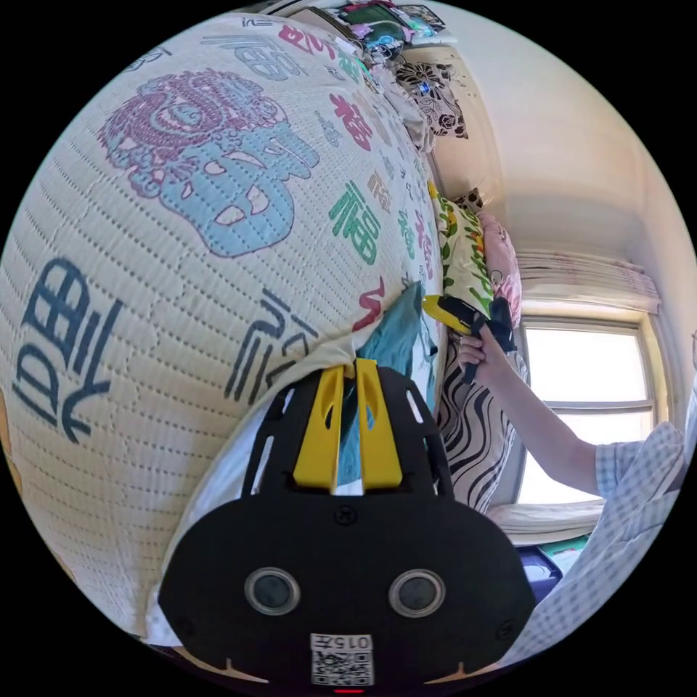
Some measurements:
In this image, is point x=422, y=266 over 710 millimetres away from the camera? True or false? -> false
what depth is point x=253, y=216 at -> 11.4 centimetres
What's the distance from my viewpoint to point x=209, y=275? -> 9.7 centimetres
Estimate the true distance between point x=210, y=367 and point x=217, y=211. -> 9.8 centimetres
